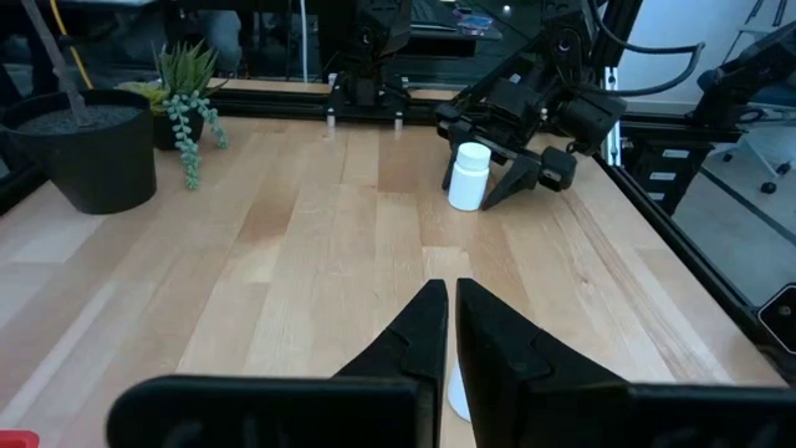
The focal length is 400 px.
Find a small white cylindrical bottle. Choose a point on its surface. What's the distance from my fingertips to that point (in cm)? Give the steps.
Where the fingertips would meet: pixel (439, 298), depth ~ 11.0 cm
Small white cylindrical bottle: pixel (470, 167), depth ~ 43.5 cm
Forward = object depth - fingertip depth = 43.5 - 11.0 = 32.5 cm
Right of the fingertips ~ 6.4 cm
Down from the fingertips ~ -8.5 cm
Distance = sqrt(forward**2 + right**2 + down**2) = sqrt(32.5**2 + 6.4**2 + (-8.5)**2) = 34.2 cm
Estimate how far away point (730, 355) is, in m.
0.327
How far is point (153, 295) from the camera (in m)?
0.334
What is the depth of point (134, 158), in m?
0.399
